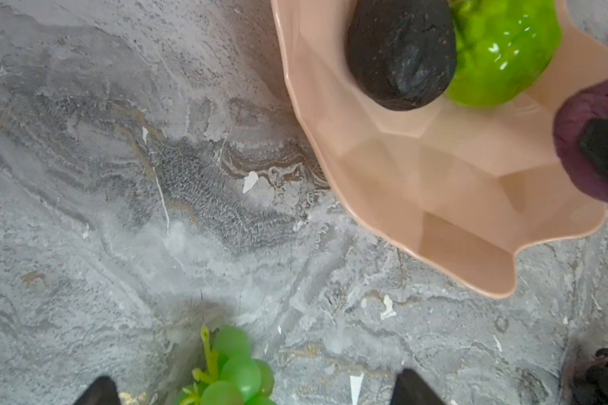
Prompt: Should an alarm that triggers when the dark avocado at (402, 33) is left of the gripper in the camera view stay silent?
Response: yes

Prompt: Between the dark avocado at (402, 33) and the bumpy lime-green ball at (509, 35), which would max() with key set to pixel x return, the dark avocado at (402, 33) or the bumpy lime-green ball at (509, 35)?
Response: the bumpy lime-green ball

